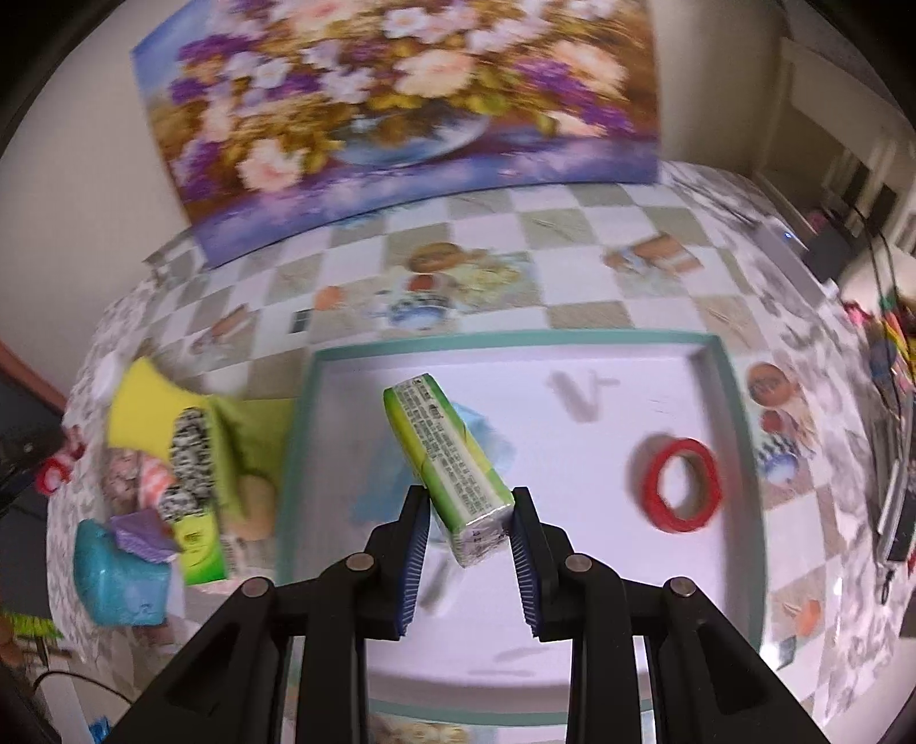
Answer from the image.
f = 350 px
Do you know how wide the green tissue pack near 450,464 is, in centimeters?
2.2 cm

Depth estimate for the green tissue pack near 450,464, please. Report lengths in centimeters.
11.1 cm

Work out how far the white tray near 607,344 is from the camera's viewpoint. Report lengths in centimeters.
21.7 cm

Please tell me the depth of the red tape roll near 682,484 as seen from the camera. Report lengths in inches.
7.4 in

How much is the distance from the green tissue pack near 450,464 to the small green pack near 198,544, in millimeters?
224 mm

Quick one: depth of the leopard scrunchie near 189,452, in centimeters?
17.3 cm

